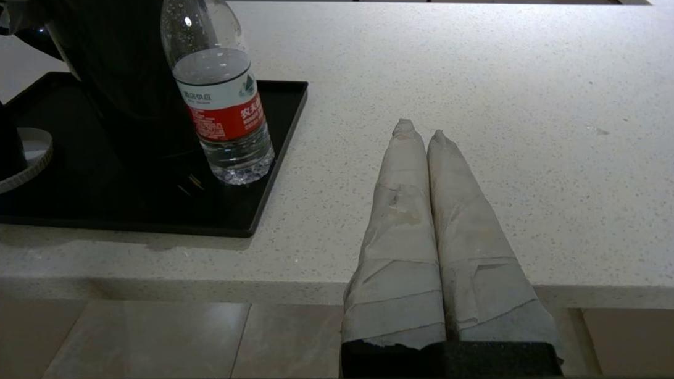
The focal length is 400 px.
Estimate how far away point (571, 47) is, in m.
0.630
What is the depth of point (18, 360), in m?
1.018
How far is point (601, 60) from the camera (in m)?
0.600
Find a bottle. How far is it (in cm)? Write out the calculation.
Position in the image: (220, 86)
Endpoints: (173, 76), (246, 54)
Size in the image = √((246 − 173)² + (76 − 54)²) = 76 px
Real size ≈ 6.1 cm
Distance from the camera = focal length × real size ÷ size in the image = 400 × 6.1 ÷ 76 = 32.1 cm
